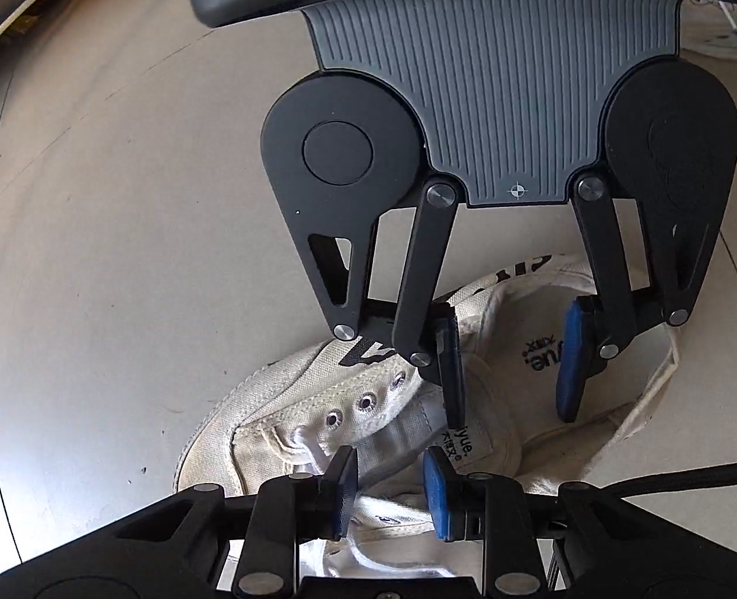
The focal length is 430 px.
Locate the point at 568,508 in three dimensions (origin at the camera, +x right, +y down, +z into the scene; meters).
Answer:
(0.042, 0.043, 0.079)

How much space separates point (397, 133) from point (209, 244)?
0.22m

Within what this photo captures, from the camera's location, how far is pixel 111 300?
11.43 inches

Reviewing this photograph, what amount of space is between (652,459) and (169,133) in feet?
1.29

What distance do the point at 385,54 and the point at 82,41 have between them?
0.55 metres

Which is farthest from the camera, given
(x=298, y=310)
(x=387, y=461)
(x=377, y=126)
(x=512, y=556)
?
(x=298, y=310)

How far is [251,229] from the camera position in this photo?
0.901 ft

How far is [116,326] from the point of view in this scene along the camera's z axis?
0.934ft

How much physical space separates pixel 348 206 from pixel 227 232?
197mm

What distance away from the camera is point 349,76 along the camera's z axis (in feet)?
0.28

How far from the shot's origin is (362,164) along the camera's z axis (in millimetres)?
96

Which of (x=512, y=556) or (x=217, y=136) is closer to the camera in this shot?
(x=512, y=556)

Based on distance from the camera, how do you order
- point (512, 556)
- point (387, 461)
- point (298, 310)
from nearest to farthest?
point (512, 556) → point (387, 461) → point (298, 310)

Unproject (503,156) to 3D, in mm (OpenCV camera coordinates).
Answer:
(29, -32, 92)

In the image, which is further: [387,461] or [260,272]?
[260,272]

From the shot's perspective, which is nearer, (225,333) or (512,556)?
(512,556)

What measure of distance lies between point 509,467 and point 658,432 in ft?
0.31

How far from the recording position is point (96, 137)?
0.33m

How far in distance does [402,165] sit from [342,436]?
0.364 ft

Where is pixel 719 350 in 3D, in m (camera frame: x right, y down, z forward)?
(0.193, 0.022, 0.185)

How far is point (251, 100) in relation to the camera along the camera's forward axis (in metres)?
0.30

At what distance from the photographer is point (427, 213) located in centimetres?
10.3

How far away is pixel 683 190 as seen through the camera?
8.2cm
